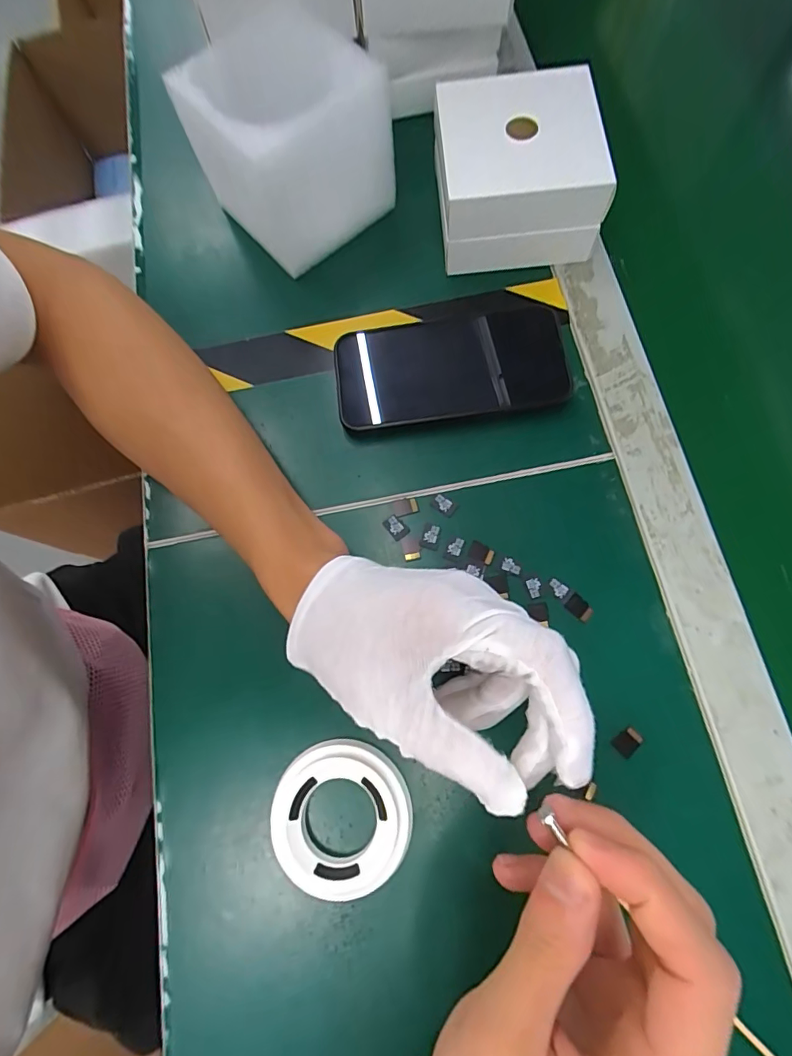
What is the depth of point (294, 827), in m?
0.241
